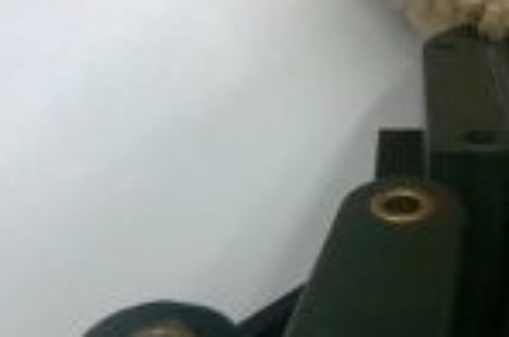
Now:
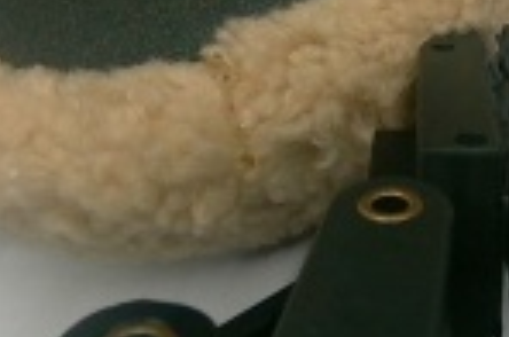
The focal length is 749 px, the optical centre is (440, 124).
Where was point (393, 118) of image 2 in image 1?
moved
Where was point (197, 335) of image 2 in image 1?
on the gripper
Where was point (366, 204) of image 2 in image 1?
on the gripper
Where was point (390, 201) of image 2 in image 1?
on the gripper
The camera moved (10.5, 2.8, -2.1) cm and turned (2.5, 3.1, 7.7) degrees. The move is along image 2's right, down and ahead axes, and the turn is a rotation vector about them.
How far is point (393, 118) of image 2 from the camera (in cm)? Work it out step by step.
Match in image 1: it moved, so can't triangulate
Depth by eye ≈ 9.5 cm
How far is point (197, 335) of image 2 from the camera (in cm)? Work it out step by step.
Match in image 1: it moves with the camera, so can't triangulate
Depth by eye ≈ 6.2 cm
